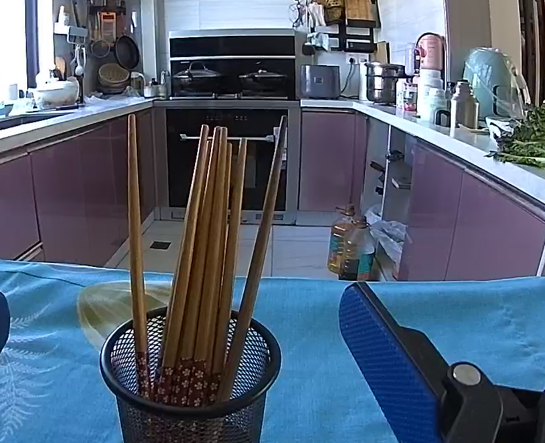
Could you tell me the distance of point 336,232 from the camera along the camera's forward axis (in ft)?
6.607

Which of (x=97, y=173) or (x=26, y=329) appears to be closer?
(x=26, y=329)

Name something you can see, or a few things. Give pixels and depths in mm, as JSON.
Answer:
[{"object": "counter", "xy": [468, 316], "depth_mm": 383}]

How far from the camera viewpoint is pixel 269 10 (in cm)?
265.7

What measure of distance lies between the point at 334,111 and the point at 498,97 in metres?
1.106

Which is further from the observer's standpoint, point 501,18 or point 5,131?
point 501,18

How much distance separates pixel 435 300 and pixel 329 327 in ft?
0.411

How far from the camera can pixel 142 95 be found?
2.600 meters

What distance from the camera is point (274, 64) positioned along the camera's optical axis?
2608 mm

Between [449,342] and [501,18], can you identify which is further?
[501,18]

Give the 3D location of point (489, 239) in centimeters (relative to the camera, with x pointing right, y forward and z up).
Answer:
(50.6, 84.7, -5.3)

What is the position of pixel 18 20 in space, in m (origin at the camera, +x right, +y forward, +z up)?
(-1.462, 1.852, 1.190)

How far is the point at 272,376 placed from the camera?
18.5 cm

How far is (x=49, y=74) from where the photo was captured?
2026 millimetres

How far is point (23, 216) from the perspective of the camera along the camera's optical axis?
1.081 m

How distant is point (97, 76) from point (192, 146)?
0.912 metres

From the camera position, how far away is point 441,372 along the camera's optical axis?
0.081 m

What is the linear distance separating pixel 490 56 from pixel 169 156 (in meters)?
1.924
